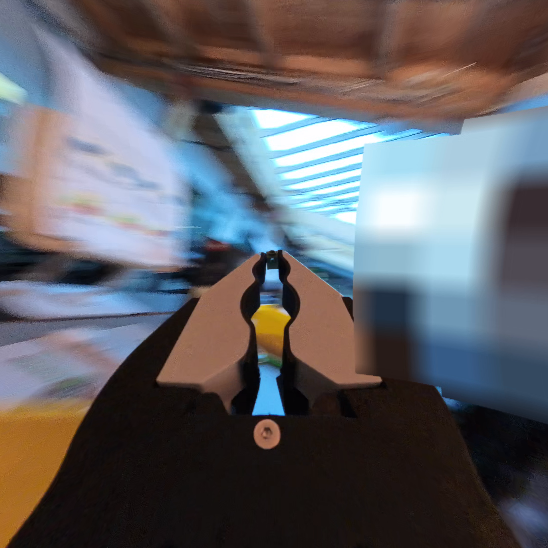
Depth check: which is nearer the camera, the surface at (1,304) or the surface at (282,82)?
The surface at (1,304).
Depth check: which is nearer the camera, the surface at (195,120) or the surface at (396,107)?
The surface at (396,107).
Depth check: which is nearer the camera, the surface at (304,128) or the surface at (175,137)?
The surface at (175,137).
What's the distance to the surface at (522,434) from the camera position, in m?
Roughly 0.30 meters.
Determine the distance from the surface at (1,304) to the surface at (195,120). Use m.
Roughly 5.44 meters.
